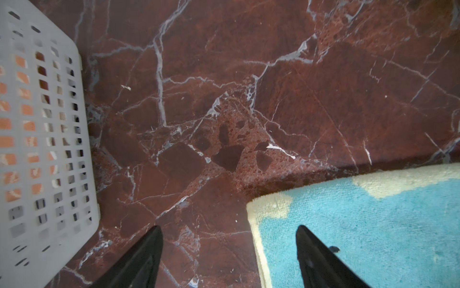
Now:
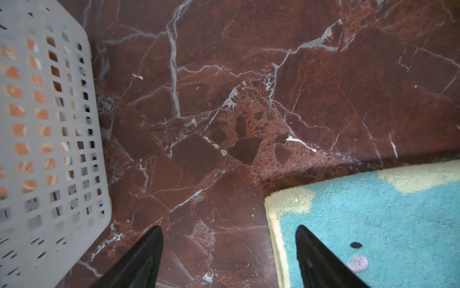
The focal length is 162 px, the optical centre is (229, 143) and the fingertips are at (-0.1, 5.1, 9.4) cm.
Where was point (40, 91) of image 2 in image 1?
[28, 104]
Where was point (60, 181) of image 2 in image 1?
[47, 189]
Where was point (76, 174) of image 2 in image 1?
[63, 182]
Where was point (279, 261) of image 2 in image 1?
[260, 265]
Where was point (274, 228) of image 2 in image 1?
[254, 233]
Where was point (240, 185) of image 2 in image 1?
[223, 191]
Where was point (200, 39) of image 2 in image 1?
[185, 52]
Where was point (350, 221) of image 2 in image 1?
[327, 225]
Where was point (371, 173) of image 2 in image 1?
[346, 179]
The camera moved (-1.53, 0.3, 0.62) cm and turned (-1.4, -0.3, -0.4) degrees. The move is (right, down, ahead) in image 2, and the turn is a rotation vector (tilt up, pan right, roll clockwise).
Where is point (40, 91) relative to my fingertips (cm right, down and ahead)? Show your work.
Same point in image 1: (28, 104)
Lens distortion: small
Without the rotation = (28, 104) rotated by (1.4, 0.3, 0.4) degrees = (29, 99)
Parallax in x = 29 - 40 = -11 px
Pixels from centre = 29 - 229 = -200 px
Depth = (focal length * move right - pixels from centre * move ahead) / parallax = (162 * (-1.53) - (-200) * 0.62) / (-11) = (-247.86 - (-124)) / (-11) = -123.86 / (-11) = 11.3 cm
Right of the camera ≈ -13.2 cm
Down from the camera ≈ -3.4 cm
Offset = (right, down, depth) - fingertips = (-13.2, -3.4, 11.3) - (-0.1, 5.1, 9.4) = (-13.1, -8.5, 1.9) cm
Between the fingers? no
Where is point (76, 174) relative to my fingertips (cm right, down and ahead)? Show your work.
Same point in image 1: (63, 182)
Lens distortion: small
Without the rotation = (63, 182) rotated by (1.4, 0.3, 0.4) degrees = (65, 176)
Parallax in x = 65 - 76 = -11 px
Pixels from centre = 65 - 229 = -164 px
Depth = (focal length * move right - pixels from centre * move ahead) / parallax = (162 * (-1.53) - (-164) * 0.62) / (-11) = (-247.86 - (-101.68)) / (-11) = -146.18 / (-11) = 13.3 cm
Right of the camera ≈ -12.6 cm
Down from the camera ≈ 2.4 cm
Offset = (right, down, depth) - fingertips = (-12.6, 2.4, 13.3) - (-0.1, 5.1, 9.4) = (-12.5, -2.7, 3.9) cm
Between the fingers? no
